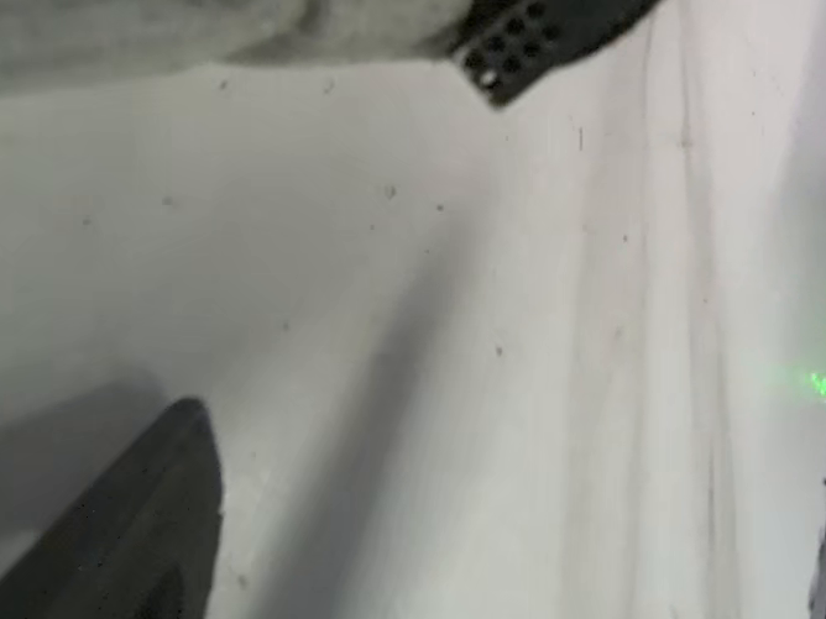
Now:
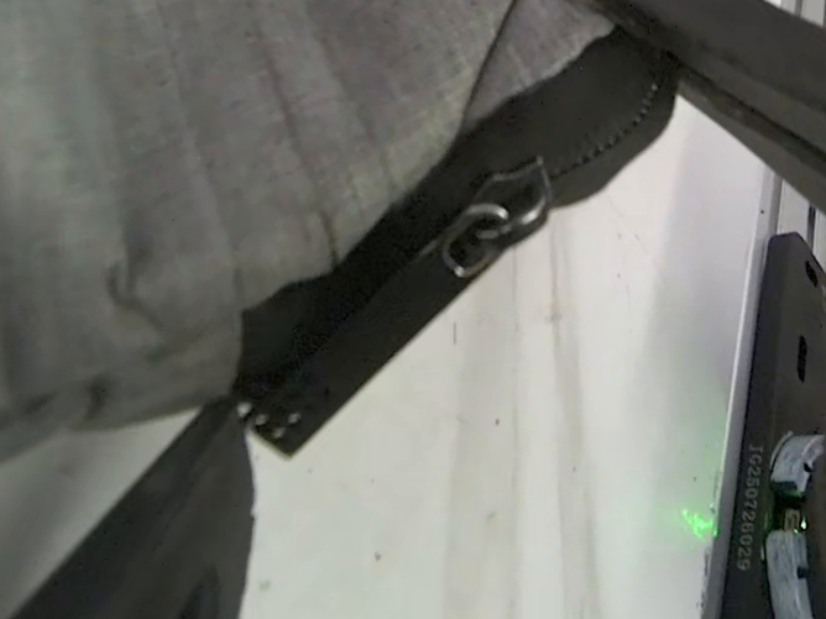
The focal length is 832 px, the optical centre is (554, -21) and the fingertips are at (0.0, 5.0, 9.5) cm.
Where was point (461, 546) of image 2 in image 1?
[587, 357]
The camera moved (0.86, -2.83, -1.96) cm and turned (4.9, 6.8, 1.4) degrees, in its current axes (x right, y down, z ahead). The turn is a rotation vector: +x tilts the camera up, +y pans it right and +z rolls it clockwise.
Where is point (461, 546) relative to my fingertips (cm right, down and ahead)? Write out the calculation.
Same point in image 1: (587, 357)
Lens distortion: small, but non-square pixels can throw off triangulation
Depth by eye ≈ 16.5 cm
Right of the camera ≈ -1.8 cm
Down from the camera ≈ 10.6 cm
From the fingertips = (right, down, depth) − fingertips = (-1.8, 10.6, 16.5) − (0.0, 5.0, 9.5) = (-1.8, 5.6, 7.0) cm
Between the fingers? no
